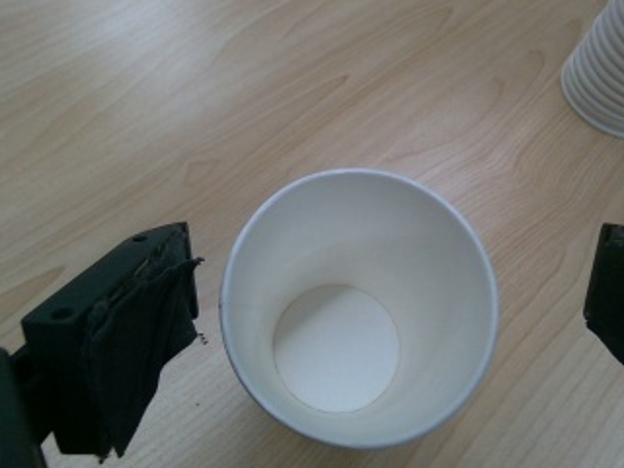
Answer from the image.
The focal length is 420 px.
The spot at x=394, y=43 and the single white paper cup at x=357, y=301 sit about 0.17 metres from each other.
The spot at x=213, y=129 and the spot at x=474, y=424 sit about 0.19 metres from each other.
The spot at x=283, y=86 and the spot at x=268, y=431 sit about 0.18 metres from each other.
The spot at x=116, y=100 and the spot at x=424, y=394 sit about 0.21 metres from each other.
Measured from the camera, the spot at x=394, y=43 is 0.26 metres away.
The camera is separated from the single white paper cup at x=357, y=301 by 0.19 metres.
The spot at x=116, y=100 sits 0.23 metres from the camera.
